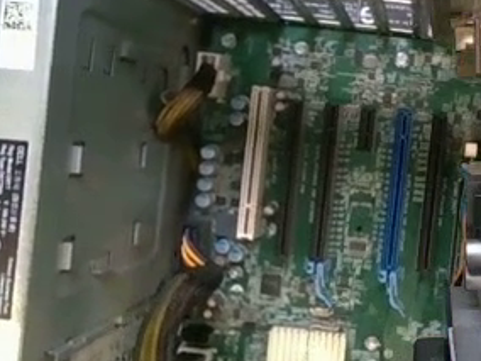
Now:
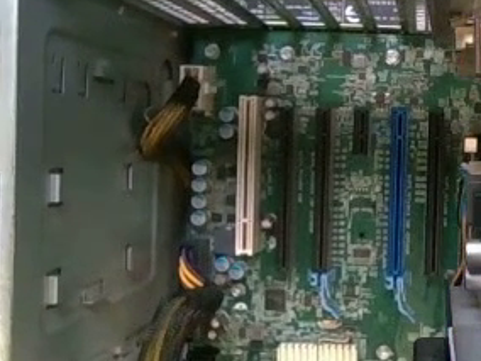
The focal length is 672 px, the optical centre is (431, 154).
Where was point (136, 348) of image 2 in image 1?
[135, 320]
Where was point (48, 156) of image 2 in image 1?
[73, 129]
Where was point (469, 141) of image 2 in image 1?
[470, 146]
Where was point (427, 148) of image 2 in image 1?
[428, 150]
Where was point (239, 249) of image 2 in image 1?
[240, 233]
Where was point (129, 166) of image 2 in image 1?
[143, 145]
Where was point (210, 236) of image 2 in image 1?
[213, 218]
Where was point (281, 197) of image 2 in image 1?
[285, 186]
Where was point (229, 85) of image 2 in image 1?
[243, 75]
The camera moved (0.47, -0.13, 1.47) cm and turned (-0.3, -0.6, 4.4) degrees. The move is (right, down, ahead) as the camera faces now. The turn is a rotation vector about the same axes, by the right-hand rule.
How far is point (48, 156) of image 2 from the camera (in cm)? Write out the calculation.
Match in image 1: (73, 129)
Lens distortion: small
With the camera's turn undone = (73, 129) rotated by (0.3, 0.6, -4.4) degrees = (81, 153)
Disparity in x = 81 - 48 = 33 px
Pixels from centre = 81 - 431 = -350 px
Depth = (focal length * move right - pixels from centre * move ahead) / disparity = (672 * 0.47 - (-350) * 1.47) / 33 = (315.84 - (-514.5)) / 33 = 830.34 / 33 = 25.2 cm
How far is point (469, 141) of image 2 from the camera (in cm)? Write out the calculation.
Match in image 1: (470, 146)
Lens distortion: small
With the camera's turn undone = (470, 146) rotated by (0.3, 0.6, -4.4) degrees = (476, 139)
Disparity in x = 476 - 469 = 7 px, too small to triangulate
Depth ~ 35.1 cm
